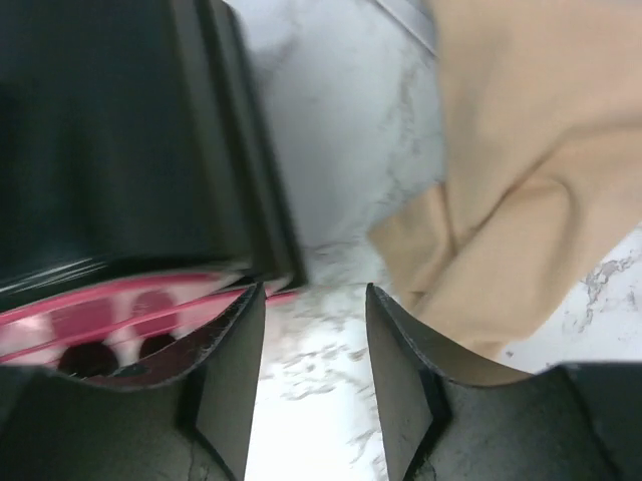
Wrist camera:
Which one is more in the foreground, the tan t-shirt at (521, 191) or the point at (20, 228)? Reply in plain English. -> The nearer to the camera, of the tan t-shirt at (521, 191) and the point at (20, 228), is the point at (20, 228).
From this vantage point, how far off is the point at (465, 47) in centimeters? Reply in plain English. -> From the viewpoint of this photo, the point at (465, 47) is 17.4 cm away.
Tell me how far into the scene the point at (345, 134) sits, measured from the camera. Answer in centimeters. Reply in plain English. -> The point at (345, 134) has a depth from the camera of 27.5 cm.
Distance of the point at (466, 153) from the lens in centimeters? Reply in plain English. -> Along the camera's viewing axis, the point at (466, 153) is 18.8 cm out.
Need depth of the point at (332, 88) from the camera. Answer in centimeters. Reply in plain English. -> In camera coordinates, the point at (332, 88) has a depth of 28.2 cm.
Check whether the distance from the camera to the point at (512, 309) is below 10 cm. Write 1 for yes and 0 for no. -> 0
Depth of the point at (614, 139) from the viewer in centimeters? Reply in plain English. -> The depth at the point at (614, 139) is 16.3 cm.
